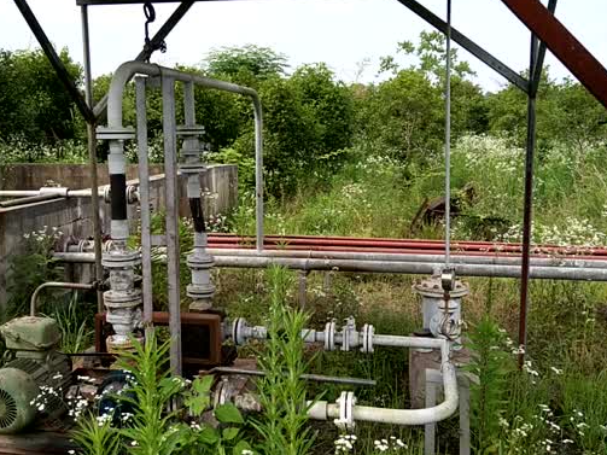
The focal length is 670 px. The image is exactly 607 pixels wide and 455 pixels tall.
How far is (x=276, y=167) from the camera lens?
11.6m

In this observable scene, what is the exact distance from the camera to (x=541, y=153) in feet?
39.5

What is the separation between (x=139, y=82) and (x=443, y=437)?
2.52 m

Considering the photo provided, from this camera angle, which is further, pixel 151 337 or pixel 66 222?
pixel 66 222

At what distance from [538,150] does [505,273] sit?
8133 millimetres

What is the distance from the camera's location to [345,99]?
13.7m

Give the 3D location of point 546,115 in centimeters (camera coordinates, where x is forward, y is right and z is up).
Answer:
(1255, 445, 206)

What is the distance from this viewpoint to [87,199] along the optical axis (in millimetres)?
6363

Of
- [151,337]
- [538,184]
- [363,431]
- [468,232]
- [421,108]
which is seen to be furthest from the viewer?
[421,108]

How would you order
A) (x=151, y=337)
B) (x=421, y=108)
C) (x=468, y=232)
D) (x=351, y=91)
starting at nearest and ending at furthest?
(x=151, y=337) → (x=468, y=232) → (x=421, y=108) → (x=351, y=91)

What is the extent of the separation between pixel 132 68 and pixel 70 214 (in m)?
3.45

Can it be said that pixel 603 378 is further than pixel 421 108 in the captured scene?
No

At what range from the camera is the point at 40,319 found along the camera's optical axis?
3.63 metres

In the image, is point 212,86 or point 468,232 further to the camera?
point 468,232

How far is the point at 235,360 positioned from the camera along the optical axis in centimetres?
410

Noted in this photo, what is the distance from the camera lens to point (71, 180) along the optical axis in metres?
9.82

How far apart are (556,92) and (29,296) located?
11507 millimetres

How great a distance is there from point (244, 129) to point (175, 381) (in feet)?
33.7

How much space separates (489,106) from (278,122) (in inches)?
320

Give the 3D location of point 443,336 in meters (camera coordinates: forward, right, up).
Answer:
(3.63, 0.75, -0.58)

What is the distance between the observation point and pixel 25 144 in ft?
43.5

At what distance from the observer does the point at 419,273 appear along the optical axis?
190 inches

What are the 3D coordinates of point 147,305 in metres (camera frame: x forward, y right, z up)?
(3.21, -0.76, -0.38)
